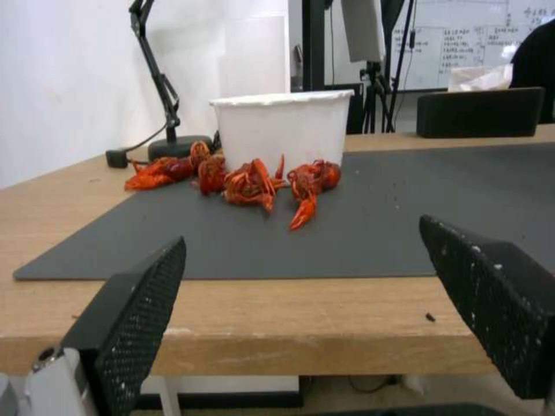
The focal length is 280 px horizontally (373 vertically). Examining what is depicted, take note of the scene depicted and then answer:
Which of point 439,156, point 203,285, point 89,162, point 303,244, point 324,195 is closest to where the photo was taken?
point 203,285

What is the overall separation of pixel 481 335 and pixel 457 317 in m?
0.091

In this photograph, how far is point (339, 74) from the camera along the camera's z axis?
2.576m

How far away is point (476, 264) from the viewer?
0.281ft

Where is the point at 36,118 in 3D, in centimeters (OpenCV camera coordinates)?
(-69.7, -20.4, 80.9)

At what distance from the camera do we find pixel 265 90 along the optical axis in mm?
727

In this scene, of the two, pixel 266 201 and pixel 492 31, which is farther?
pixel 492 31

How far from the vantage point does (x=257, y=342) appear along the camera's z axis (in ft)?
0.529

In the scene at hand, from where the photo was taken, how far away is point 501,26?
2.298 m

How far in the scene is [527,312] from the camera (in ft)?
0.221

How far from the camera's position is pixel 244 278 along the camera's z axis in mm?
209

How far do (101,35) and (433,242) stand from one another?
90.8 cm

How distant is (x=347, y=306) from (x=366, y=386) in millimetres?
1073

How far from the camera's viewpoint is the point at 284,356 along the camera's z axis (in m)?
0.162

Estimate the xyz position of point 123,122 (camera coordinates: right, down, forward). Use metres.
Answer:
(-0.442, -0.192, 0.806)

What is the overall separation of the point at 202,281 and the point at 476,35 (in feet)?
9.678

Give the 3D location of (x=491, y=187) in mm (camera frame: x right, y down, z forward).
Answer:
(264, -22, 344)

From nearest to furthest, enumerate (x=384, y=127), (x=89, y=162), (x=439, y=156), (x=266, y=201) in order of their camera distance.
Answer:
(x=266, y=201)
(x=439, y=156)
(x=89, y=162)
(x=384, y=127)

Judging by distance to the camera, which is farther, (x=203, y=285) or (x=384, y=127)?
(x=384, y=127)

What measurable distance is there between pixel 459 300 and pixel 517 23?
3.133 m

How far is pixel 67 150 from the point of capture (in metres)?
0.830

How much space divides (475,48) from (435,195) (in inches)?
106.70
